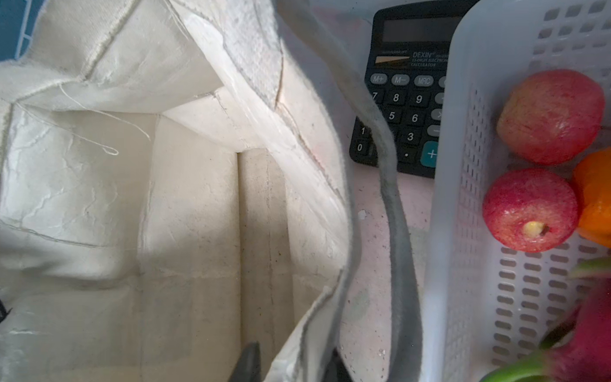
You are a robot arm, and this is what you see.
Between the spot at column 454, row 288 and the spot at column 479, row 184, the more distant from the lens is the spot at column 479, row 184.
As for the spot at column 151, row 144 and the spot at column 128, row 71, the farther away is the spot at column 151, row 144.
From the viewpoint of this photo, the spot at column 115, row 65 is 15.5 cm away.
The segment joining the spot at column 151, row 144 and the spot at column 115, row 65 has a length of 11.0 cm.
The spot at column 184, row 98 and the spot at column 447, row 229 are 20.2 cm apart.
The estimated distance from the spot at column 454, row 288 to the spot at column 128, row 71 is 23.8 cm.
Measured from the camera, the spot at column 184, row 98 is 21.6 cm away.
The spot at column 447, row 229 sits 19.3 cm from the camera.
